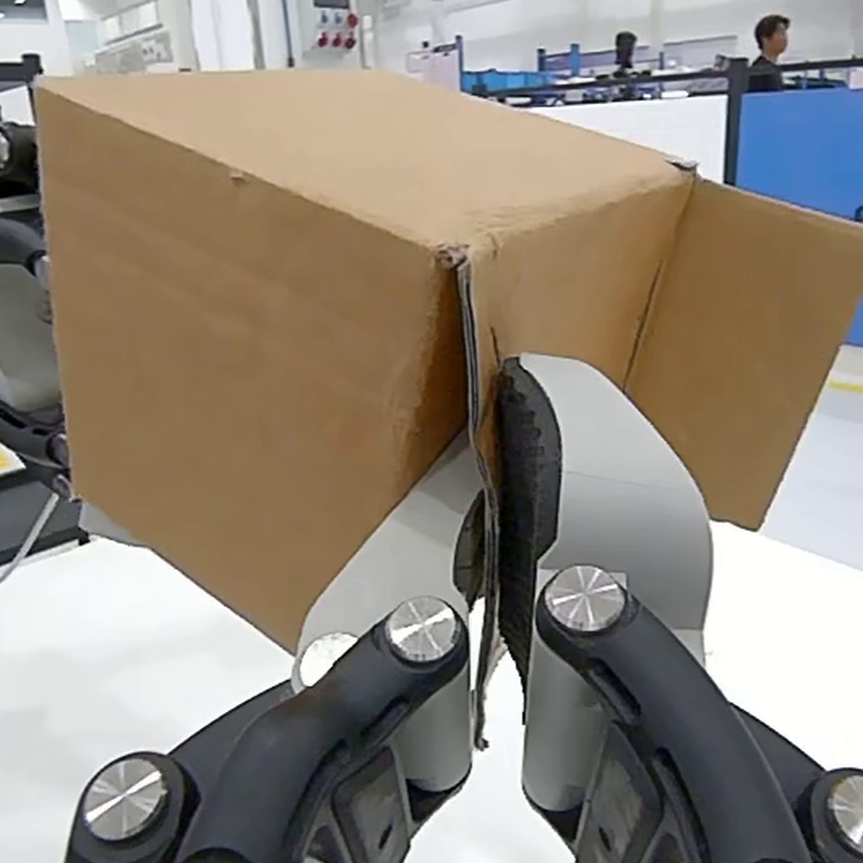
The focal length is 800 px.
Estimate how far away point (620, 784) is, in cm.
8.0
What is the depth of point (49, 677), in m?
0.427
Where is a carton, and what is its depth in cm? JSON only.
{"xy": [245, 313], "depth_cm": 11.6}
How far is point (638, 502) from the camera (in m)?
0.093
